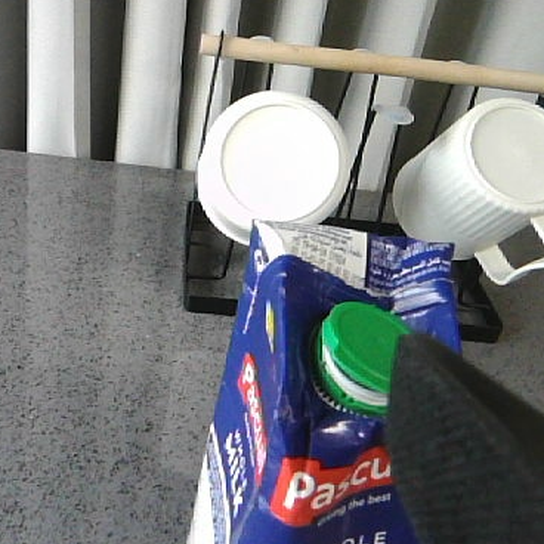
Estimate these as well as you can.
The cup @ (495,173) is positioned to the gripper's right.
The forward offset of the cup @ (495,173) from the gripper's fingertips along the gripper's pointing direction is 12.0 in.
